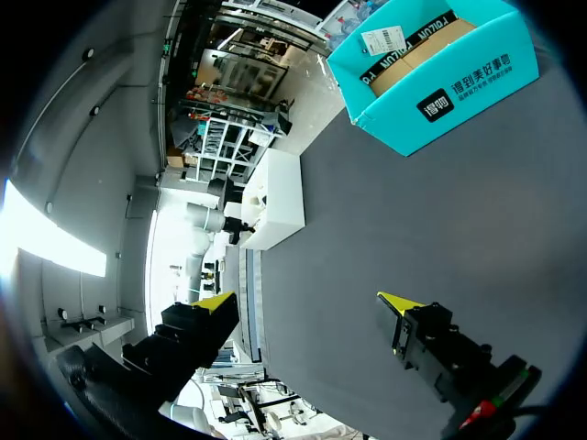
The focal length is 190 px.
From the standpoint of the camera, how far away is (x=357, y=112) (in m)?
0.282

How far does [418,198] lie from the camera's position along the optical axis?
31.4cm

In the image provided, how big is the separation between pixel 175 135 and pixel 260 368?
154.84 inches

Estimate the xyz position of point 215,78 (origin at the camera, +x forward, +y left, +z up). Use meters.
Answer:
(3.315, 2.286, 3.649)

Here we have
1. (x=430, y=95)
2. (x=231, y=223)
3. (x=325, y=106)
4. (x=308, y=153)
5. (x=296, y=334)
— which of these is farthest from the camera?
(x=325, y=106)

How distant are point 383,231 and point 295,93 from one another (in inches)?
147.92

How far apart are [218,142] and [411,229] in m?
3.923

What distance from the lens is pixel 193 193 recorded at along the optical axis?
4.297m

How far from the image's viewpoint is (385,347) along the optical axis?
1.046 feet

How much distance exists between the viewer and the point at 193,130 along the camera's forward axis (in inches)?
105.24

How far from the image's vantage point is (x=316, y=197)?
615 millimetres

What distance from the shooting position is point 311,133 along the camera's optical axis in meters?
2.362

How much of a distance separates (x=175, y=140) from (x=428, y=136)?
3.929 metres

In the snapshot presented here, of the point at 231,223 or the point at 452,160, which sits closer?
the point at 452,160

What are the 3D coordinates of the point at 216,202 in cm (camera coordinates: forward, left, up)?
(454.9, 232.5, 60.3)

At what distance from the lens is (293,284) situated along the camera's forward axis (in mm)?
676

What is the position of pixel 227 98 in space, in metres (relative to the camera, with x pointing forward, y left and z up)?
(2.624, 1.408, 2.228)

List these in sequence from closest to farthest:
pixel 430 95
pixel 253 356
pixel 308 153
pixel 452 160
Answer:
1. pixel 430 95
2. pixel 452 160
3. pixel 308 153
4. pixel 253 356

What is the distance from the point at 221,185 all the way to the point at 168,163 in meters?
1.867

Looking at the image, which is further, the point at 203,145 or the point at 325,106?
the point at 203,145

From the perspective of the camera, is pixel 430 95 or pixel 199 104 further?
pixel 199 104

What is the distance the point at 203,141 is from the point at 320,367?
155.61 inches

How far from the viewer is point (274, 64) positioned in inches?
138.32
